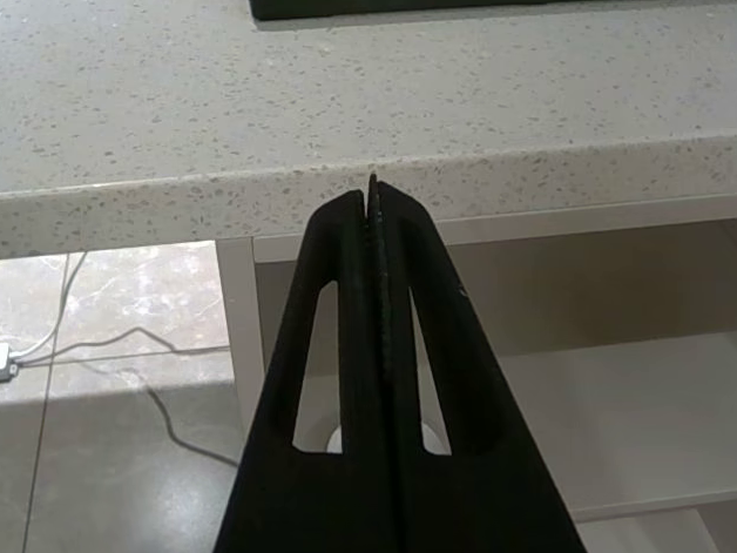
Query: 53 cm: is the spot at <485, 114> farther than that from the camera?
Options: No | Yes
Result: No
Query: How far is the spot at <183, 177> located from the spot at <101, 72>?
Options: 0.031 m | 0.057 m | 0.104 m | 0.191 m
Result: 0.104 m
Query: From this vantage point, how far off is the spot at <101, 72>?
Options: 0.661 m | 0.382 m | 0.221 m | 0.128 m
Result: 0.382 m
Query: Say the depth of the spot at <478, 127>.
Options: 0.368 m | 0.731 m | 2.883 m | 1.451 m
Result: 0.368 m
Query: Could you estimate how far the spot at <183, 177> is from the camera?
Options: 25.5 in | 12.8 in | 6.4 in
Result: 12.8 in
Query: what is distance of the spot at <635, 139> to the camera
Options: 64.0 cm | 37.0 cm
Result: 37.0 cm
